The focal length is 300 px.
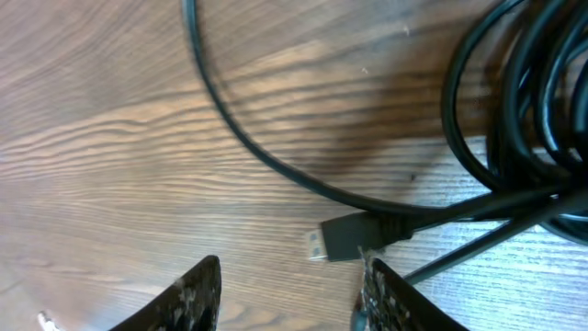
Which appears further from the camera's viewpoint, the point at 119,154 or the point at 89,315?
the point at 89,315

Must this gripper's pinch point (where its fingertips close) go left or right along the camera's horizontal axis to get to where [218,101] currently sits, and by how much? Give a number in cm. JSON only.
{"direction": "left", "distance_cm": 3.8}

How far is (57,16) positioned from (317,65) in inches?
6.79

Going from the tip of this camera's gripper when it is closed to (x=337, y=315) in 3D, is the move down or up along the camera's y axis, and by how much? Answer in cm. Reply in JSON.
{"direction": "down", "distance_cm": 5.8}

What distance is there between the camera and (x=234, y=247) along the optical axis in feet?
0.654

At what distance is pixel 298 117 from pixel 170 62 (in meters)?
0.076

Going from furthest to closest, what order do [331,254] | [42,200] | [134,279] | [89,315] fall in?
[89,315], [42,200], [134,279], [331,254]

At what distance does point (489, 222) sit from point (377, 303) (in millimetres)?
66

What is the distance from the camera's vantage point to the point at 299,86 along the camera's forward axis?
12.8cm

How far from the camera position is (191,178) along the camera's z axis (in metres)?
0.188

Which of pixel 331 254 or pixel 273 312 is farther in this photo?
pixel 273 312

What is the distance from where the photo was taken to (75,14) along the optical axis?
17.2 cm

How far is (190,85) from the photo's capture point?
0.511 ft

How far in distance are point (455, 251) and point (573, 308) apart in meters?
0.047

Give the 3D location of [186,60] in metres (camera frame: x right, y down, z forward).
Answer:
(-0.055, -0.053, 0.150)

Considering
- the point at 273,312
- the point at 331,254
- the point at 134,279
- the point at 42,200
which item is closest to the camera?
the point at 331,254

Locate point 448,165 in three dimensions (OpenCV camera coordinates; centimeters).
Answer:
(5.9, 0.0, 11.4)

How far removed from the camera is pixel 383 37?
10.5cm

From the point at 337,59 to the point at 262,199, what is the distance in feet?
0.283

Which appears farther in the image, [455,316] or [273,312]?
[273,312]

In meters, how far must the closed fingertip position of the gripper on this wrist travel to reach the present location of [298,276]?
0.093

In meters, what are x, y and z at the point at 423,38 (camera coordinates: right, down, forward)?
(0.043, -0.043, 0.100)

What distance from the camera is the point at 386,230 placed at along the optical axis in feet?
0.358

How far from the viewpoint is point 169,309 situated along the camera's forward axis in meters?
0.061

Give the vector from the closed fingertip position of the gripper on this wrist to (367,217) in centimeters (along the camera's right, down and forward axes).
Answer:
(2.9, -1.4, 1.8)

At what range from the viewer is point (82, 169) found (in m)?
0.250

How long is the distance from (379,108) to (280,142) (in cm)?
5.0
